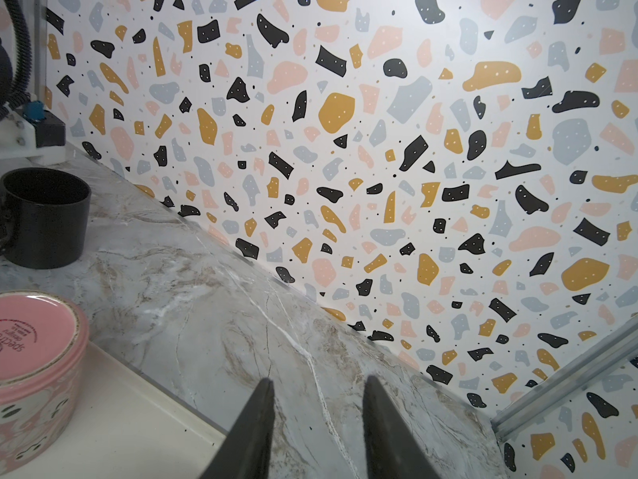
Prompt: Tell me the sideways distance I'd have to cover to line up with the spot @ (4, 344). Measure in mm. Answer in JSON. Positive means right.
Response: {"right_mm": -219}

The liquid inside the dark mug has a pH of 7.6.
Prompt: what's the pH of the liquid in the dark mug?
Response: pH 7.6

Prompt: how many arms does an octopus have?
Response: Eight arms

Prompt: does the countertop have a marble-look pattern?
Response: Yes, it has a grey marble-look pattern with veins.

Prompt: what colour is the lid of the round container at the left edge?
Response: The lid is pink.

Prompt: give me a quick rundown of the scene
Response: A marble-look counter sits in front of a white wall panel covered in black, mustard, pink and grey terrazzo-style shapes. On the left there's a dark mug and a round patterned container with a lid, which sits on a pale tray-like surface. Two dark gripper fingers poke in at the bottom.

